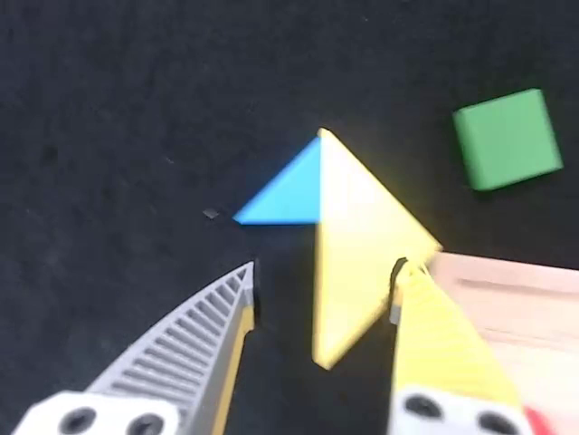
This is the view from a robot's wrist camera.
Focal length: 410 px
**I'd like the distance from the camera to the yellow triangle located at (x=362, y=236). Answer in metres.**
0.166 metres

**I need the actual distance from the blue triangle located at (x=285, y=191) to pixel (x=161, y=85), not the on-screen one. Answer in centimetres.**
6.4 centimetres

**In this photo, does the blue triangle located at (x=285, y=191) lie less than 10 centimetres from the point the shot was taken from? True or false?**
false

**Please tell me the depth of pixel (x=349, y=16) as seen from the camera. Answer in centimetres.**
17.0 centimetres

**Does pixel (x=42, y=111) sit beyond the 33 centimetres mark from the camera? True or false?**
false

